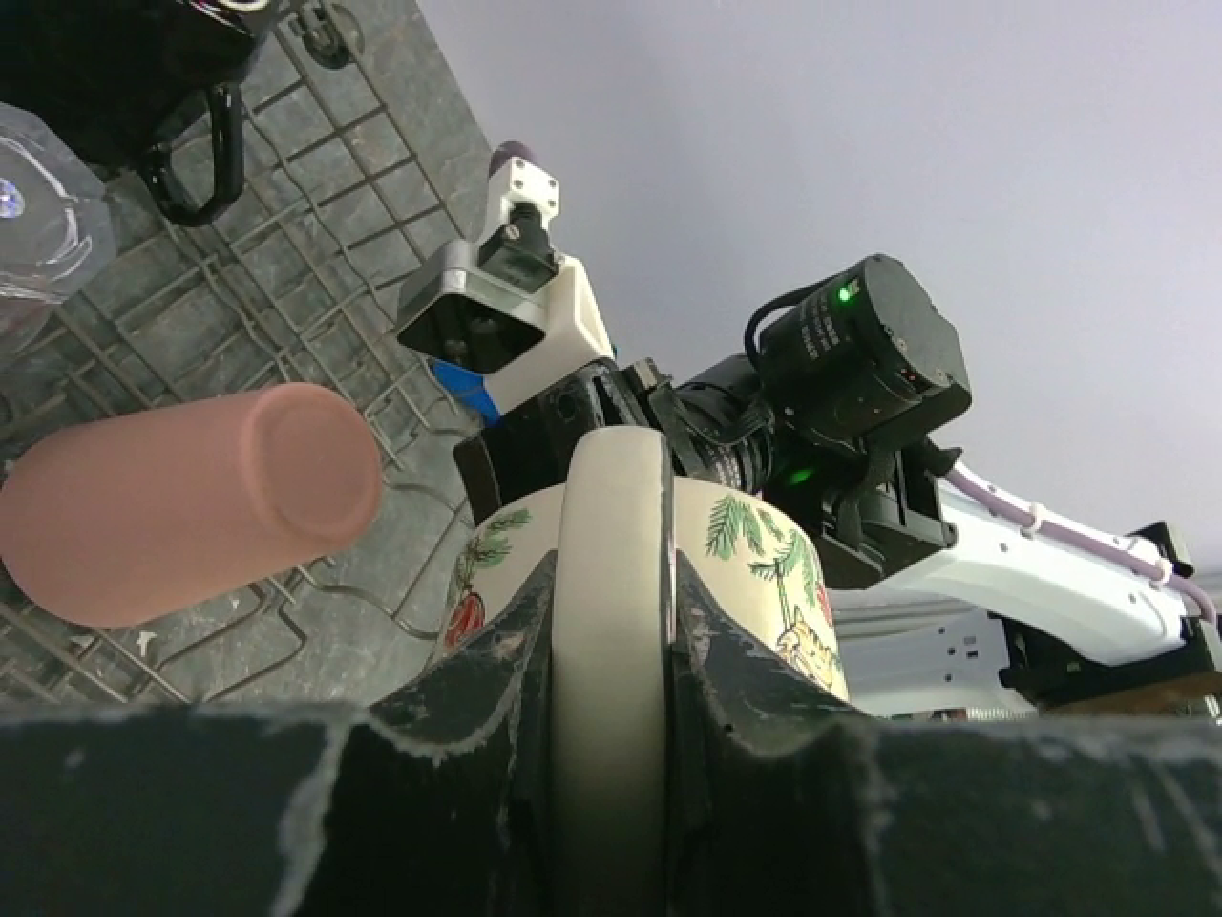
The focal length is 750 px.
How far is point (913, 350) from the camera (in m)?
0.26
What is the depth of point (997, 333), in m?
0.71
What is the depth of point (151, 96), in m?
0.30
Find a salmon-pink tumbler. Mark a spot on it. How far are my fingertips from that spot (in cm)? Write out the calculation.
Where the fingertips would meet: pixel (611, 553), depth ≈ 14.9 cm
Salmon-pink tumbler: pixel (138, 516), depth ≈ 25.0 cm
Forward = object depth - fingertip depth = 25.0 - 14.9 = 10.1 cm
Right of the fingertips ≈ -16.2 cm
Down from the fingertips ≈ 0.1 cm
Total distance = sqrt(forward^2 + right^2 + down^2) = sqrt(10.1^2 + (-16.2)^2 + 0.1^2) = 19.1 cm
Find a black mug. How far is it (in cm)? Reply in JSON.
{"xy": [121, 75], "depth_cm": 29.2}
